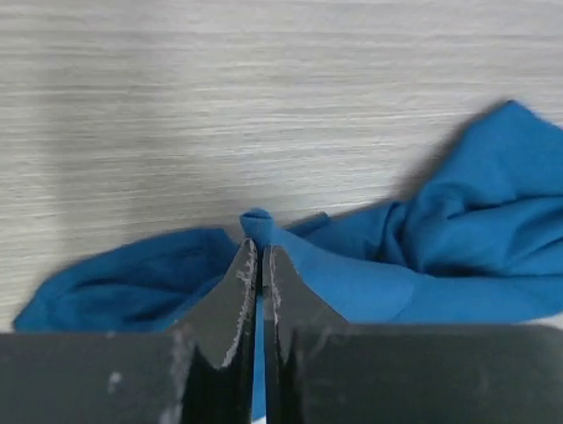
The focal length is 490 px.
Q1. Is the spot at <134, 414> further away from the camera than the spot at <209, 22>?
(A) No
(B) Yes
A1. (A)

